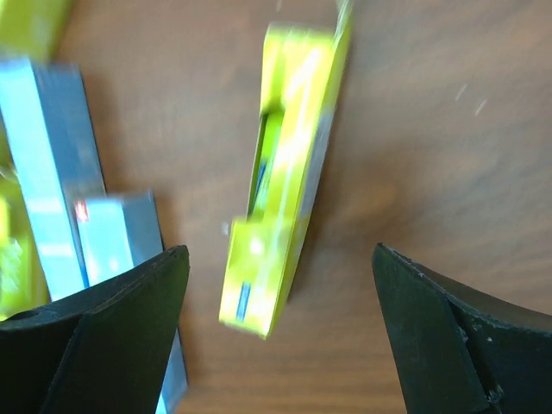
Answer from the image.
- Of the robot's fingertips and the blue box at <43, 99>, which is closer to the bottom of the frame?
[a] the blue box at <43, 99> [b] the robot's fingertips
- b
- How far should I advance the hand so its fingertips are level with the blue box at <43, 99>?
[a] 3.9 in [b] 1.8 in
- a
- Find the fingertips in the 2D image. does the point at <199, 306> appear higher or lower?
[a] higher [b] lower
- b
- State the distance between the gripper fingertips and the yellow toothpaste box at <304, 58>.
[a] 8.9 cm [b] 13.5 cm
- a
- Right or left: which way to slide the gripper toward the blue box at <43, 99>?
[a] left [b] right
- a
